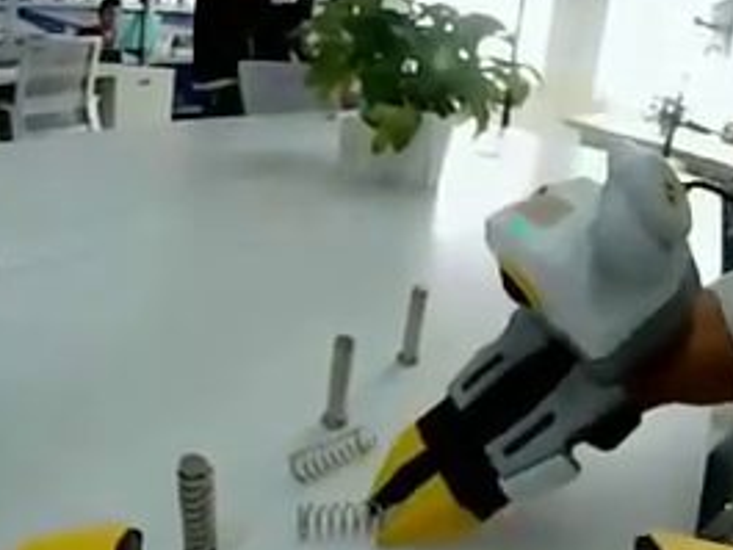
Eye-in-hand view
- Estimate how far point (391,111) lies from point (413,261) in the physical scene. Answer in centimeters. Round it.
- 33 centimeters
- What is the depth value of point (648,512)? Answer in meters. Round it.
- 0.29 meters
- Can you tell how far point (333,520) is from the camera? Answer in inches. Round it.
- 11 inches
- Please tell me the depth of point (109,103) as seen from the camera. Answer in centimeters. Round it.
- 299 centimeters
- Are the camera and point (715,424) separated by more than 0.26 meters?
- Yes
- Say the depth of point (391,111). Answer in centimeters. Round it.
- 86 centimeters
